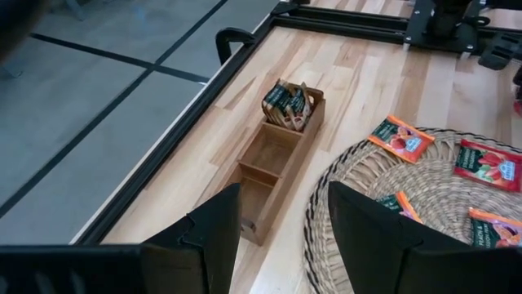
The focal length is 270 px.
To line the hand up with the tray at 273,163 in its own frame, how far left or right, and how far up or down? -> Move 0.005 m right and 0.106 m down.
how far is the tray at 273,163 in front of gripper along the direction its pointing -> 0.282 m or so.
